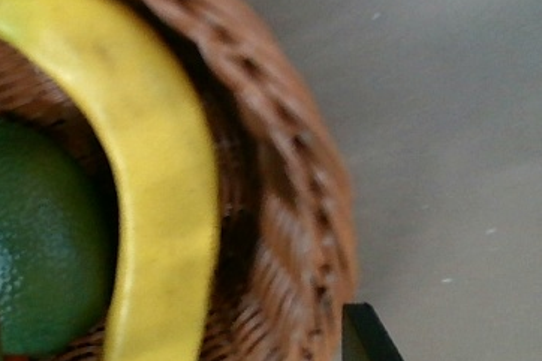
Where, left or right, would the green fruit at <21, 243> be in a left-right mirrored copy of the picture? Right.
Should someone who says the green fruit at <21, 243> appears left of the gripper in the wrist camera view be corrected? No.
